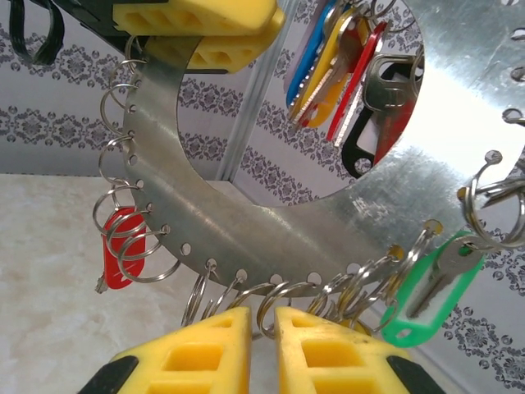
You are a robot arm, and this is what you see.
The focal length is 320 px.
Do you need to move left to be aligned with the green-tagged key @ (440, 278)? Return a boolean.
false
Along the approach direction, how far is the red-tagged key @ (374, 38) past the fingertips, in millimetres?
approx. 66 mm
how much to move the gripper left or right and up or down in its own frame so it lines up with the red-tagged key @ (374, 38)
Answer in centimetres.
right by 4.2 cm, up by 7.5 cm
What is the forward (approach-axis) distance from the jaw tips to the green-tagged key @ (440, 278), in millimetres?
approx. 8 mm
